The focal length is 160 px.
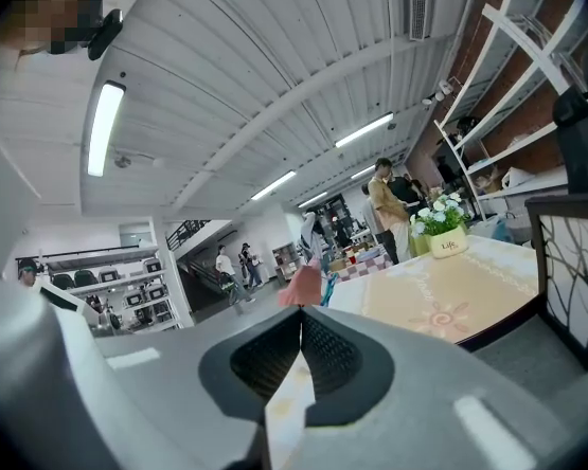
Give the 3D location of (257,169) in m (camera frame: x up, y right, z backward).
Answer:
(1.398, -0.789, -3.261)

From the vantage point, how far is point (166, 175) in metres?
2.210

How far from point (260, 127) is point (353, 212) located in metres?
3.576

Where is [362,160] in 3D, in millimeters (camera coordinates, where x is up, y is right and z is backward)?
(2331, 2135, -4419)

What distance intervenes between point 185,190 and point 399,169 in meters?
5.844

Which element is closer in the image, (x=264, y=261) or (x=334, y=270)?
(x=334, y=270)

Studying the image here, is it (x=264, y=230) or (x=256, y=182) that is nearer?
(x=256, y=182)

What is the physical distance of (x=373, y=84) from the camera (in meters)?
1.728

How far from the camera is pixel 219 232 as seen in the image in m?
5.194

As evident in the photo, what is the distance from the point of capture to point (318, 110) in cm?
212.8

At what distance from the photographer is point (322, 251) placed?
2.083 metres

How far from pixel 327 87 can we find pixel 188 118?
1896 millimetres

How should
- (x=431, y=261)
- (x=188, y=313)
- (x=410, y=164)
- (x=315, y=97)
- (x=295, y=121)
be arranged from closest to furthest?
(x=431, y=261)
(x=315, y=97)
(x=295, y=121)
(x=188, y=313)
(x=410, y=164)

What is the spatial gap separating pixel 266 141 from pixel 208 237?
3.688 metres

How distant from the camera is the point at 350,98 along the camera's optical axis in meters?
1.999

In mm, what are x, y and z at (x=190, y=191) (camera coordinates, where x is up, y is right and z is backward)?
(798, -1945, -2656)

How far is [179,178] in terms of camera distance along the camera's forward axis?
244.7 cm

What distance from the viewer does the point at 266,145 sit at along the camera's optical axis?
2.599 meters

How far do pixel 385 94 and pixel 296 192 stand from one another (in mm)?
3421

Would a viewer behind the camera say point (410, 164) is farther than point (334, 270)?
Yes

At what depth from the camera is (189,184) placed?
2631mm

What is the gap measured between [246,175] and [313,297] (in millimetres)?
2986

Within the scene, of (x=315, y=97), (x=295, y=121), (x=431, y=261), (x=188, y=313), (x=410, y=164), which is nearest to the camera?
(x=431, y=261)
